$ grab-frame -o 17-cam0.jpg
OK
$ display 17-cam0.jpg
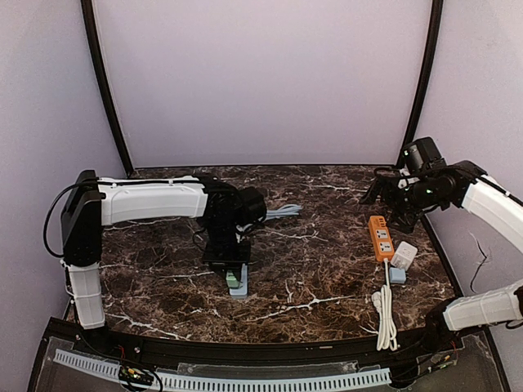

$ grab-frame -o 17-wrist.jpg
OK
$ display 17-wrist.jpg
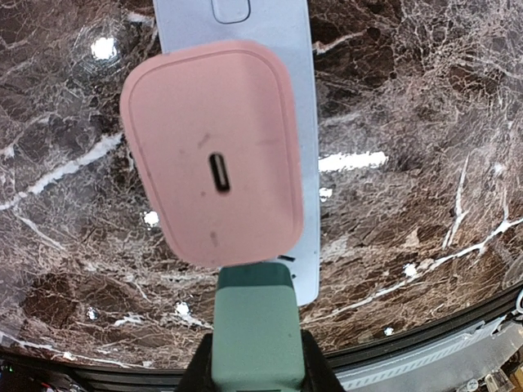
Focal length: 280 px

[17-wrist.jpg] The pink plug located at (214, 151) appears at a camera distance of 4.4 cm.
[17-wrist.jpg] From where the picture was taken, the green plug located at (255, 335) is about 7.3 cm away.
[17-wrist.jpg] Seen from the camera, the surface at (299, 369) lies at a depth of 6.4 cm.
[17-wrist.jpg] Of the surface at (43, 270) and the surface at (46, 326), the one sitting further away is the surface at (46, 326).
